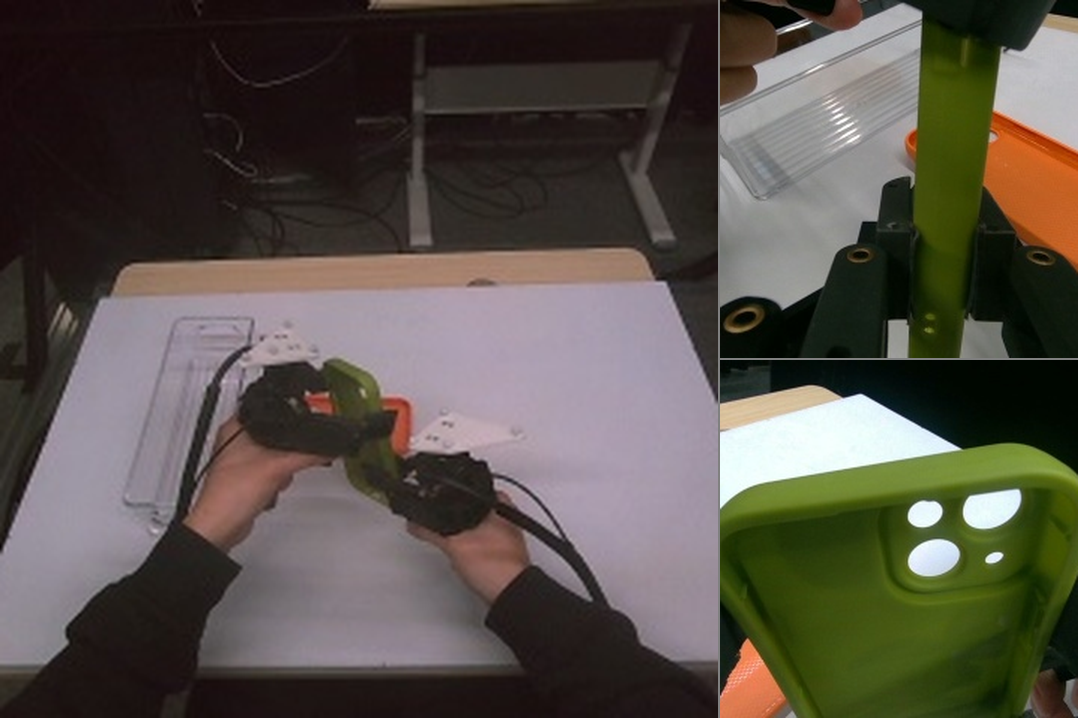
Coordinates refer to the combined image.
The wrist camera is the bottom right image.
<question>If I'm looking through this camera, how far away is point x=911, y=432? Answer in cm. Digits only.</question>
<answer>49.4</answer>
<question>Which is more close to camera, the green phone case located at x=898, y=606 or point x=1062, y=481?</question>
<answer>point x=1062, y=481</answer>
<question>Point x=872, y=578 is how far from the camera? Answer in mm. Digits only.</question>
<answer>78</answer>
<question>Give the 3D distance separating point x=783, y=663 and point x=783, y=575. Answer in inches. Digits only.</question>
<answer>1.0</answer>
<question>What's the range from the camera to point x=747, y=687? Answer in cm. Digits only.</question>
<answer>17.7</answer>
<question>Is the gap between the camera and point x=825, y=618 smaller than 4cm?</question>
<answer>No.</answer>
